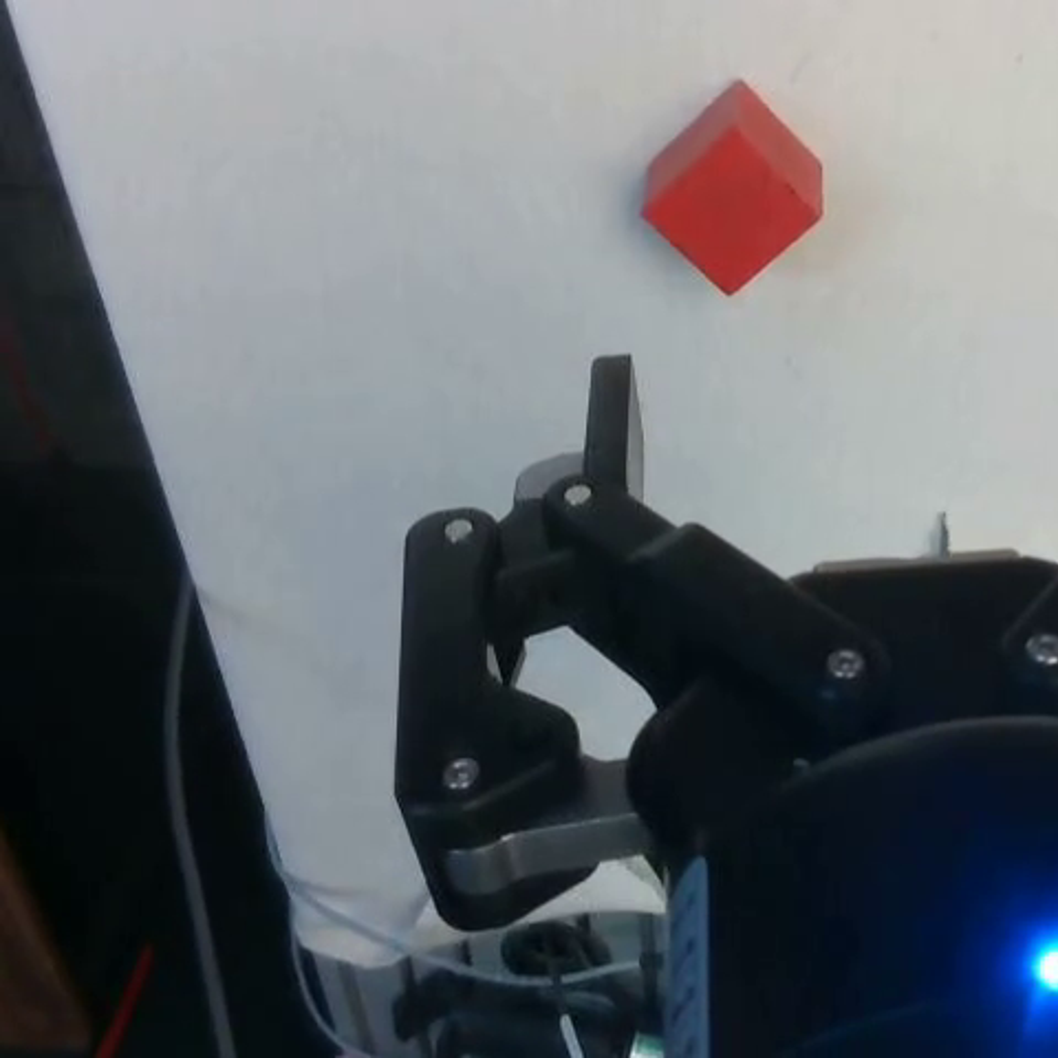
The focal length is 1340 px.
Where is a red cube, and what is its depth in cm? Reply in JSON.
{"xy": [737, 181], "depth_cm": 48.9}
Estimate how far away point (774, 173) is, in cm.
48.6
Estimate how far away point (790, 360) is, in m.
0.59
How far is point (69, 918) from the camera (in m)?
1.17
